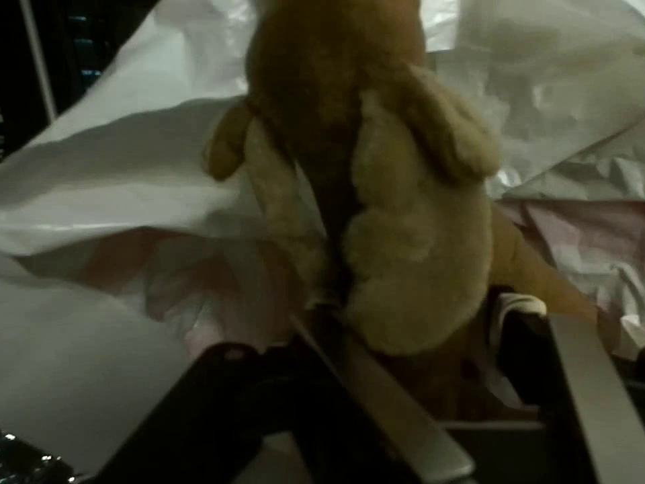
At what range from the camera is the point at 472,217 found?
0.115 metres

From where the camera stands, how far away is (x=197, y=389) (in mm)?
101

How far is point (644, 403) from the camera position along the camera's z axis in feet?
0.357

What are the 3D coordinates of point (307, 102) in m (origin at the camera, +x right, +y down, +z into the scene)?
(-0.004, -0.032, 0.115)

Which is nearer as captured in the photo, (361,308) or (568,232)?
(361,308)

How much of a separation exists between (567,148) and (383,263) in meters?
0.097

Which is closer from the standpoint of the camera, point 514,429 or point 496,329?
point 514,429

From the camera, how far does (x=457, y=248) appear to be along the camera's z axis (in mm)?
116

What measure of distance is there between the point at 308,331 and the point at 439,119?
0.057 m

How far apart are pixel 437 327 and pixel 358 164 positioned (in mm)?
43

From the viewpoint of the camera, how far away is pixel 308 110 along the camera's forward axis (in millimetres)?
115

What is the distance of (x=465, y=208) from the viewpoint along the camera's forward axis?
0.376ft

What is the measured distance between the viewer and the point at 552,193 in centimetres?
18.1

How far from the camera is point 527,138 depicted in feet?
0.583

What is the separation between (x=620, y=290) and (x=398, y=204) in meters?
0.114

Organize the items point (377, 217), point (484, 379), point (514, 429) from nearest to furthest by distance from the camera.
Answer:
1. point (514, 429)
2. point (377, 217)
3. point (484, 379)

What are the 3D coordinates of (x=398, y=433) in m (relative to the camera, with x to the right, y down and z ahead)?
(0.013, 0.032, 0.082)
